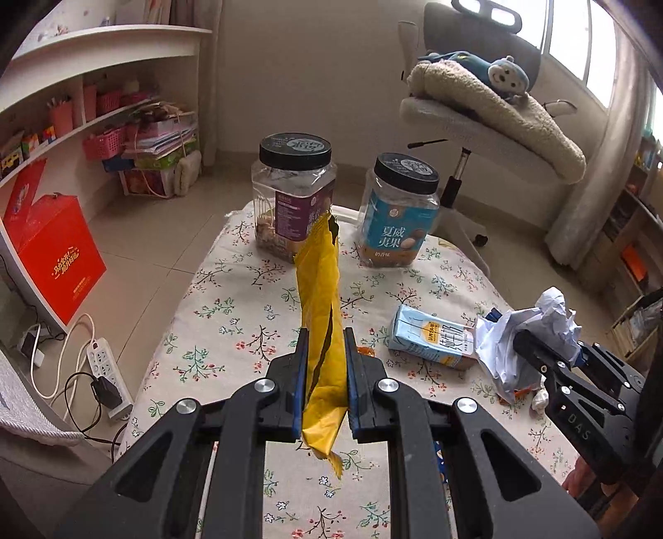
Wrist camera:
Give me the depth of pixel (462, 286). A rough figure will do.
39 centimeters or so.

Between pixel (452, 176) and pixel (177, 185), how much farther out is the latter? A rough figure will do.
My estimate is 15 centimeters.

What's the camera's distance to pixel (212, 361)? A rough figure will do.
Around 25 centimeters.

From the camera's viewpoint, is pixel (251, 405) closer in than pixel (246, 87)? Reply YES or NO.
YES.

